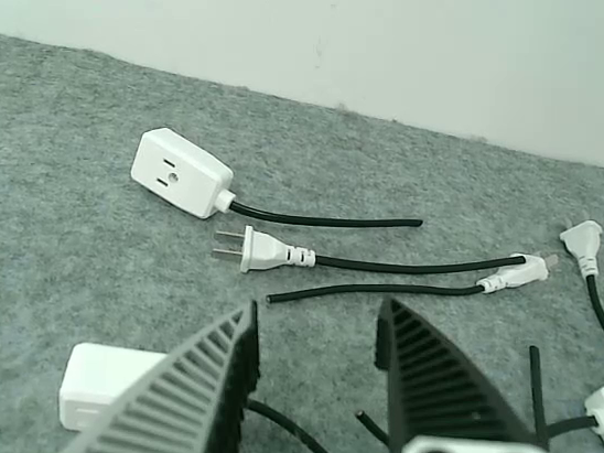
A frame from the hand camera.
* **deeper object, the spot at <409, 451> vs the spot at <297, 169>:** The spot at <297, 169>.
* **deeper object, the spot at <6, 170> vs the spot at <150, 22>:** The spot at <150, 22>.
* **deeper object, the spot at <400, 429> vs the spot at <55, 201>:** The spot at <55, 201>.
* **the spot at <90, 214> z-depth:** 25.8 centimeters.
* **direct distance the spot at <400, 429>–the spot at <55, 201>:** 22.8 centimeters.
